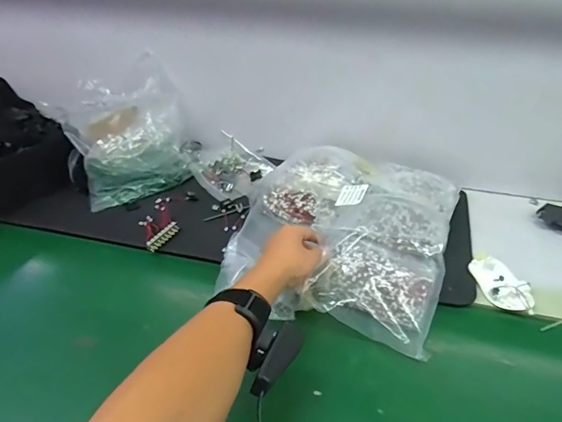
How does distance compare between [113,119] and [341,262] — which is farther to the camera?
[113,119]

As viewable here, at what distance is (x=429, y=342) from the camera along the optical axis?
49.8 centimetres

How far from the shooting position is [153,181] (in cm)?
78.2

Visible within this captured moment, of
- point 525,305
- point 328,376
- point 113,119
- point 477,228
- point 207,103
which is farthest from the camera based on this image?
point 207,103

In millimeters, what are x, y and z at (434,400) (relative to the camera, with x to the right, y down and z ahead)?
(168, 208, 461)

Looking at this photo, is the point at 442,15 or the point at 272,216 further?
the point at 442,15

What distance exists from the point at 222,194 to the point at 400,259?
355mm

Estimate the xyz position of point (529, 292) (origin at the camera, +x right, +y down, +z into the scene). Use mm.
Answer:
(324, 106, 539)

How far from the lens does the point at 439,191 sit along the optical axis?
2.186ft

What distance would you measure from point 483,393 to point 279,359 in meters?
0.240

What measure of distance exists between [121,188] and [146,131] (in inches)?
4.30

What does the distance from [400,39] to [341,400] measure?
71.7 cm

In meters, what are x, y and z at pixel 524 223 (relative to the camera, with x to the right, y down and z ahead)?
(0.397, 0.021, 0.676)

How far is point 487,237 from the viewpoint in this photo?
0.664 meters

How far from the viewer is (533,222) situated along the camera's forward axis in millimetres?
676

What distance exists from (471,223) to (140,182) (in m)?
0.573

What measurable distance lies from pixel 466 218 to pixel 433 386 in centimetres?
32.0

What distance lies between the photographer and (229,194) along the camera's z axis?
777mm

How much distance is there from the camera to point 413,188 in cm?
65.1

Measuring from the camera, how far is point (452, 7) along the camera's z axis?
0.834 meters

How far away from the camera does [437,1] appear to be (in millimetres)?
836

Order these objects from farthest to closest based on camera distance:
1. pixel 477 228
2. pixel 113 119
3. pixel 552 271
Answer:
pixel 113 119 → pixel 477 228 → pixel 552 271

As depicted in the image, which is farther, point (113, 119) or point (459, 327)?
point (113, 119)
